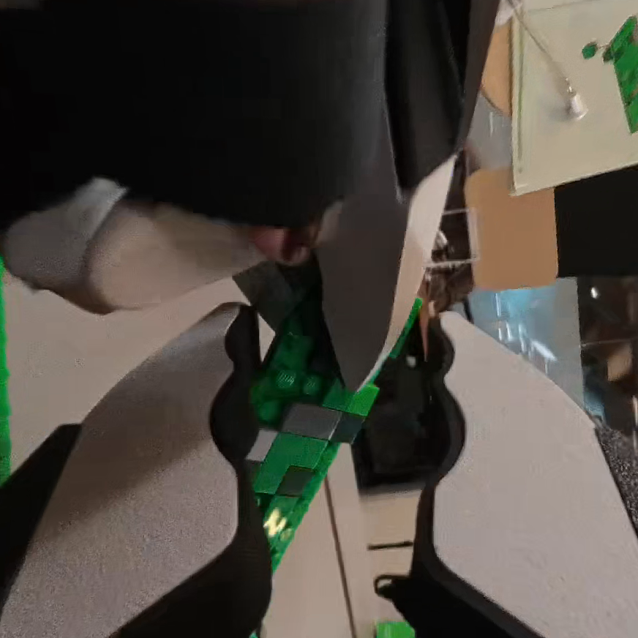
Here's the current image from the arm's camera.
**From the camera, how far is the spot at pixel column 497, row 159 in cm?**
335.5

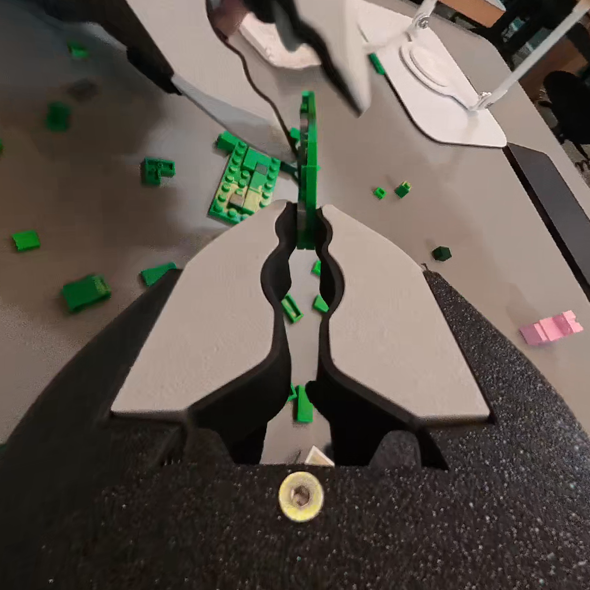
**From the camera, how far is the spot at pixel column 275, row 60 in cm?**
28.3

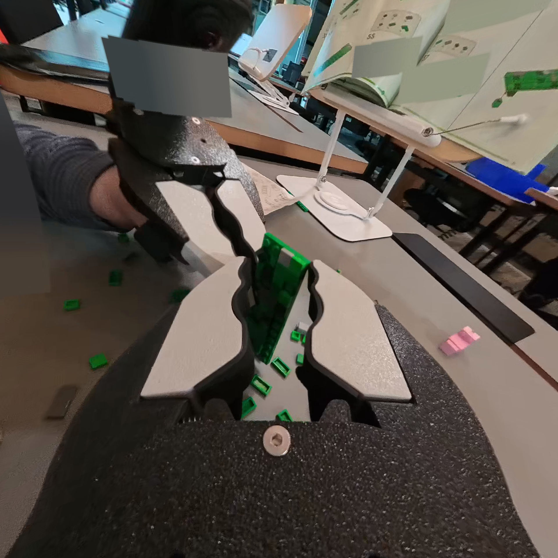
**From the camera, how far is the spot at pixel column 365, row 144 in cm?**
257.2

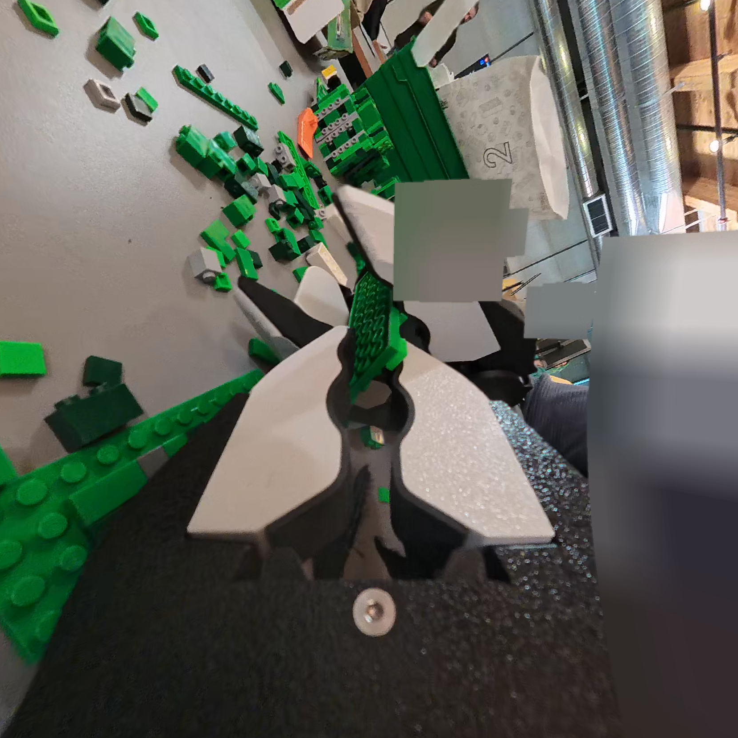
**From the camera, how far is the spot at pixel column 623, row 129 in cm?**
427.3

